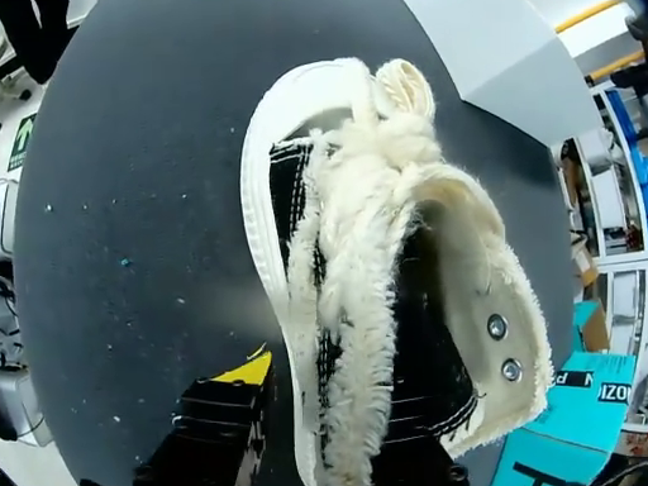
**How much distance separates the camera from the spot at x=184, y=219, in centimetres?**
~11.9 centimetres

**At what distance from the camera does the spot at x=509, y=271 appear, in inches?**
~2.6 inches

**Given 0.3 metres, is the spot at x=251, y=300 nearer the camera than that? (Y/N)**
Y

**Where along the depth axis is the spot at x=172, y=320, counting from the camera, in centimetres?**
~11.0 centimetres

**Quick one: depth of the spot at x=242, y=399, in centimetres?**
~7.4 centimetres

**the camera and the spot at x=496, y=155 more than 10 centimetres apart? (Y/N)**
Y

